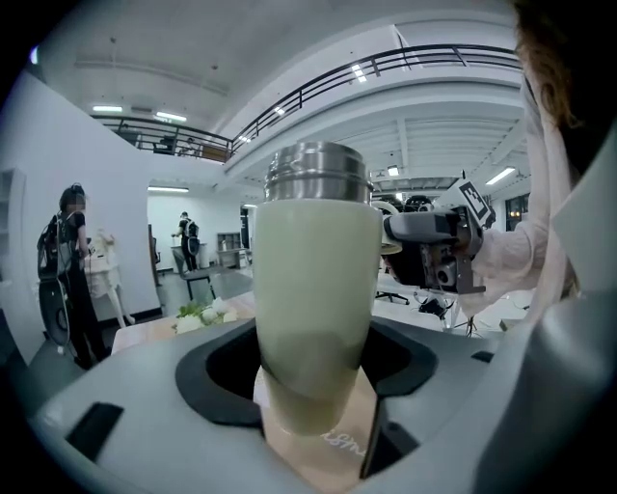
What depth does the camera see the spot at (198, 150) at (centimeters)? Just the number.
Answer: 278.2
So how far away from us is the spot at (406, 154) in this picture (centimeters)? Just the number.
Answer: 208.1
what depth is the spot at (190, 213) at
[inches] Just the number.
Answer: 137.5
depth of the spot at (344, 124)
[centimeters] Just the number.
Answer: 154.8
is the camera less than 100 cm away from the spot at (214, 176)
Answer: No
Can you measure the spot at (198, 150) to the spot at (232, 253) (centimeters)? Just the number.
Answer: 328.4
